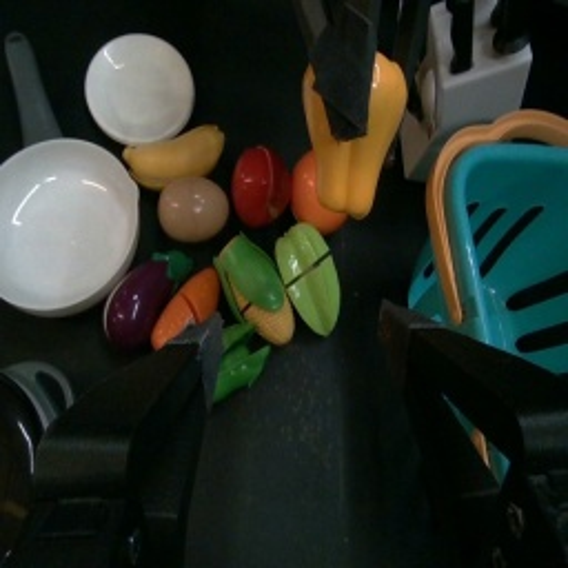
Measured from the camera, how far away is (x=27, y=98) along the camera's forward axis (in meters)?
0.302

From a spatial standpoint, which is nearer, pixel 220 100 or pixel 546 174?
pixel 546 174

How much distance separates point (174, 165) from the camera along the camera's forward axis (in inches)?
12.34

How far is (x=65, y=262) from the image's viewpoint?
288 mm

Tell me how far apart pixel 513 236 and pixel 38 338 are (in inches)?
16.69

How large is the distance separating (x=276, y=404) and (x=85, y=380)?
15.6cm

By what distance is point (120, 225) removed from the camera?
30.3 centimetres

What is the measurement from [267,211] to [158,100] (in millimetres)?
147

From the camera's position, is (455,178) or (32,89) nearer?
(455,178)

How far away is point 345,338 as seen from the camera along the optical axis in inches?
13.11

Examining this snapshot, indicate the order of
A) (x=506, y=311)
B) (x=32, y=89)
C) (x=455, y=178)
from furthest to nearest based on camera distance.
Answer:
1. (x=506, y=311)
2. (x=32, y=89)
3. (x=455, y=178)

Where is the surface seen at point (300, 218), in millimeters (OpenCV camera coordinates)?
(14, -45, 326)

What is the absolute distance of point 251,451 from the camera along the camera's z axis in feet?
0.944

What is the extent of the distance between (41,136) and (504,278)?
1.489 feet

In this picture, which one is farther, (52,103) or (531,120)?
(52,103)

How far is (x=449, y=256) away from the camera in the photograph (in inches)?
9.22

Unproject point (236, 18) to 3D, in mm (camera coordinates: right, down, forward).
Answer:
(-59, -233, 409)

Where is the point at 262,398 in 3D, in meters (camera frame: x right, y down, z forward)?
(-0.020, 0.075, 0.302)

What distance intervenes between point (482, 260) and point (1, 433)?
41.0cm

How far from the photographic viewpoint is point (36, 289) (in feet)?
0.897

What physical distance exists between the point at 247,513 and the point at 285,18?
0.408 m

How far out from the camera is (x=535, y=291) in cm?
34.5

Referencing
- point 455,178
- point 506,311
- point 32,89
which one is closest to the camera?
point 455,178
